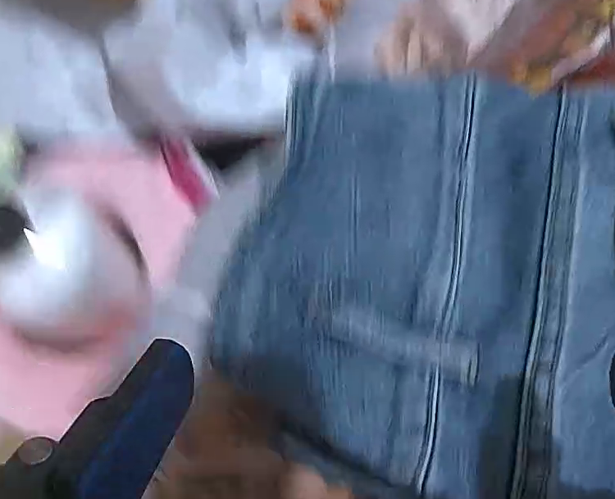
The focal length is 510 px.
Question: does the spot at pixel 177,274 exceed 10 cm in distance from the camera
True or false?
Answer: true

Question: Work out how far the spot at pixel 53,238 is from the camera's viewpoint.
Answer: 20.9 cm

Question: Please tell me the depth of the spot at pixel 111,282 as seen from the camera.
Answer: 23.5 cm

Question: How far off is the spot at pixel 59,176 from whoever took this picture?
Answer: 30.7 cm

